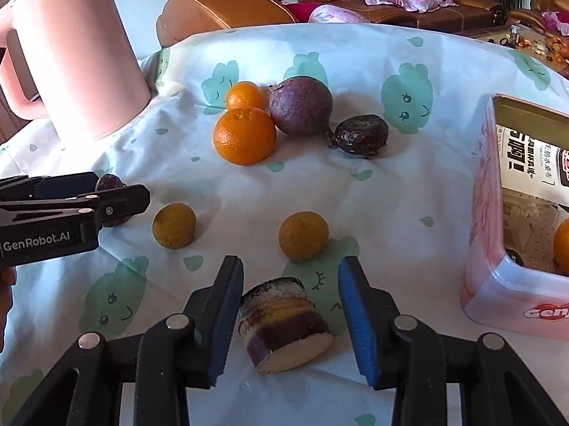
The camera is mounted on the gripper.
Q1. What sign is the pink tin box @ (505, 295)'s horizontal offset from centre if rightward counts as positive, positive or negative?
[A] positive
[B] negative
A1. A

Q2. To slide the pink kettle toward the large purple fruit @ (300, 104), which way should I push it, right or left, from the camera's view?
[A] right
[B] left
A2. A

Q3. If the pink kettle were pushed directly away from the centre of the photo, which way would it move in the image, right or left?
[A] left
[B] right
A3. A

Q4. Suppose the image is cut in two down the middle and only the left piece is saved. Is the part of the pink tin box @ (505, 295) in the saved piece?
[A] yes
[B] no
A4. B

